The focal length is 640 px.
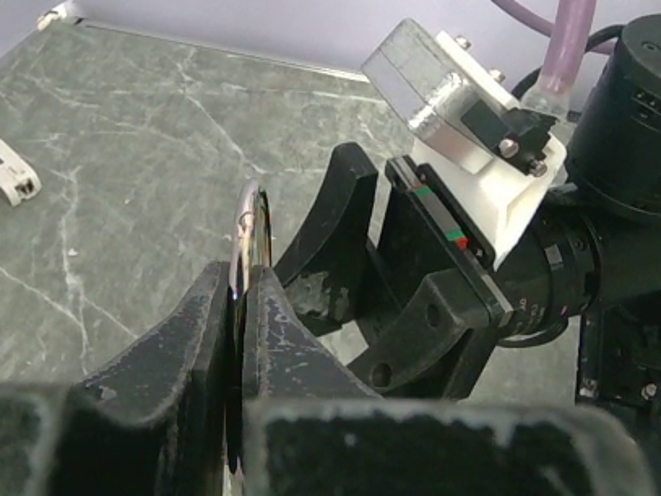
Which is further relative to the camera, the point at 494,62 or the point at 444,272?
the point at 494,62

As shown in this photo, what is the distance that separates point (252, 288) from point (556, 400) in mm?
445

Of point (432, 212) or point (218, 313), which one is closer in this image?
point (218, 313)

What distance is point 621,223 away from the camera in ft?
0.864

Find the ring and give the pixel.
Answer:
(252, 223)

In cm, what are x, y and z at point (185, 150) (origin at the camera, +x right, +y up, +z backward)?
(-15.6, 10.5, -67.1)

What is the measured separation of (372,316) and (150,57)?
60.8cm

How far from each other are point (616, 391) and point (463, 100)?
0.397 m

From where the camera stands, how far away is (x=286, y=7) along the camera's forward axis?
0.778 meters

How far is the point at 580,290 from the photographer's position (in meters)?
0.262

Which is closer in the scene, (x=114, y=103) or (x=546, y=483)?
(x=546, y=483)

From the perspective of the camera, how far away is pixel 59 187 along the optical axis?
0.632 metres

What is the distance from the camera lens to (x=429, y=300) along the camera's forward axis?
214mm

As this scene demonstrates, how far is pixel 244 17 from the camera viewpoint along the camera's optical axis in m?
0.806

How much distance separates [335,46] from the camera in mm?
799

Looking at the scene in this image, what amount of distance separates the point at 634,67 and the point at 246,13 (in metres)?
0.664

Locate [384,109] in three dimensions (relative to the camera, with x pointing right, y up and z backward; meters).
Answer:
(0.060, 0.157, -0.723)

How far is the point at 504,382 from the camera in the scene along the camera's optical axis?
20.56 inches
